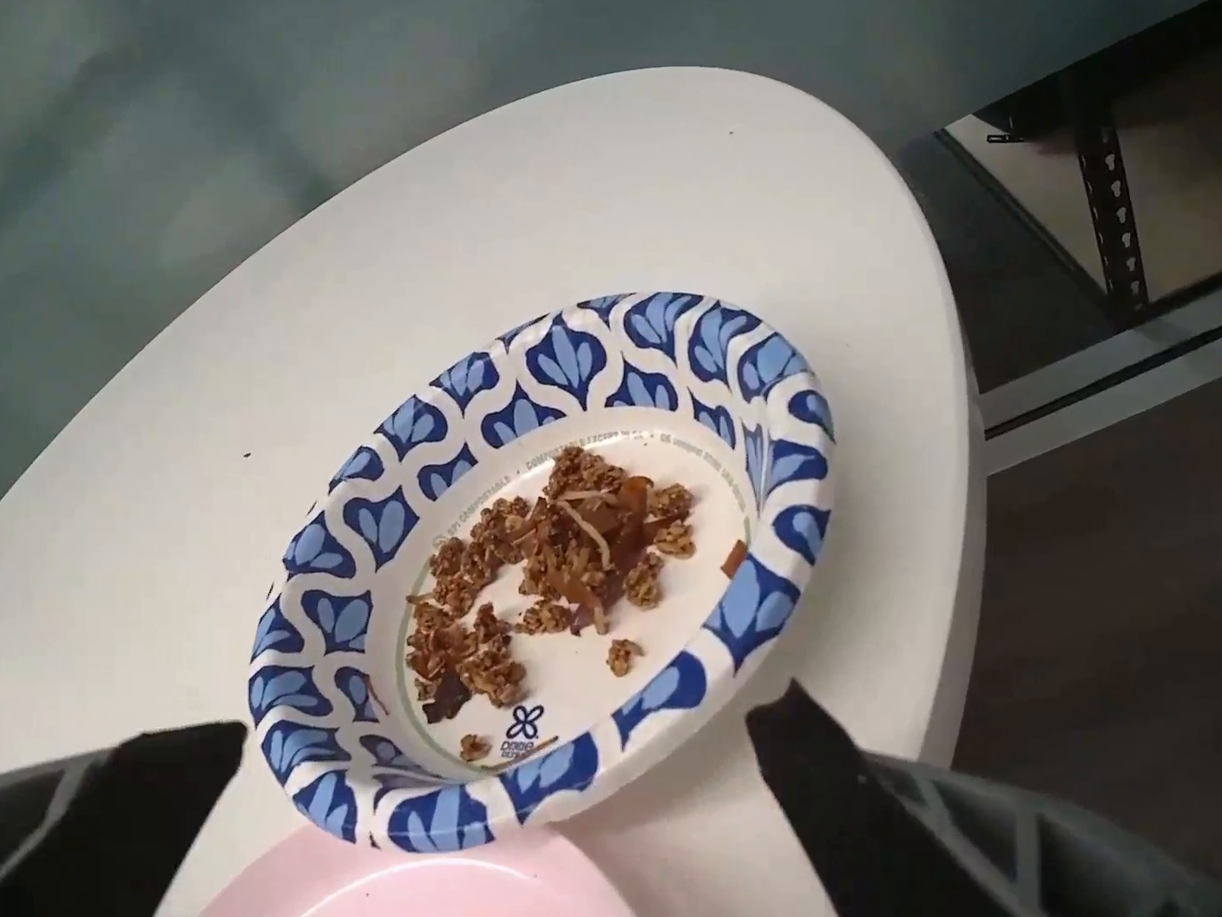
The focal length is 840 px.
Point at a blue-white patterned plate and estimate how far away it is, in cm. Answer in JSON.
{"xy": [679, 385], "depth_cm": 25.3}
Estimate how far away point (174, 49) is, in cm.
79.0
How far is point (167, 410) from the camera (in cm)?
65.4
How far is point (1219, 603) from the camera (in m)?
0.753
